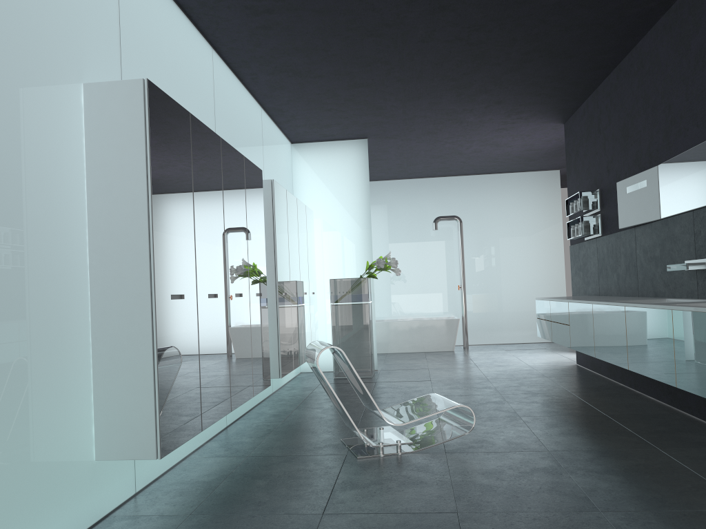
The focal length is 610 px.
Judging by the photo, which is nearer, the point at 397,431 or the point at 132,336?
the point at 132,336

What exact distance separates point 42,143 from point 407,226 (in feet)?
35.8

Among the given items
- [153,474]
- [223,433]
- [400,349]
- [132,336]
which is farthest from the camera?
[400,349]

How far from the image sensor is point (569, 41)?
6367 mm

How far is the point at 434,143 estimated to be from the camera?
10549 millimetres

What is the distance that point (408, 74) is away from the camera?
7.13m

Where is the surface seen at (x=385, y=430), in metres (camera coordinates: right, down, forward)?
(0.28, 1.30, 5.18)

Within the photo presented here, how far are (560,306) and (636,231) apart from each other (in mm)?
1237

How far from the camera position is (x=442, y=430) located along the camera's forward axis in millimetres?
5080

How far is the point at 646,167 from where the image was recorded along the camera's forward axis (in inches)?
253

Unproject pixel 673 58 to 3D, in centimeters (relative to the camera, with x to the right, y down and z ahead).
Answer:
(297, -203, 567)

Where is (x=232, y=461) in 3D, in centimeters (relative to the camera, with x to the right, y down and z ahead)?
(-94, 143, 475)

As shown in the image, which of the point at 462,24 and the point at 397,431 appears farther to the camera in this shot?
the point at 462,24

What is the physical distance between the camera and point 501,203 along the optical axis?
13.5 meters

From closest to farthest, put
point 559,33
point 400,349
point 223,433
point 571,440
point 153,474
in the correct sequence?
point 153,474 → point 571,440 → point 223,433 → point 559,33 → point 400,349

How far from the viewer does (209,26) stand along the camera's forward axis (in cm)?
565

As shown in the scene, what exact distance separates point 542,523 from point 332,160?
7616 millimetres

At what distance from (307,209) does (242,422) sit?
3.73 m

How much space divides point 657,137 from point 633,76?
972 mm

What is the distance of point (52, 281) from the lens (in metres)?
3.21

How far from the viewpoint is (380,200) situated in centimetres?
1377

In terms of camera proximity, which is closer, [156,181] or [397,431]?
[156,181]

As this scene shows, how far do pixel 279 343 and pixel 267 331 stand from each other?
58cm
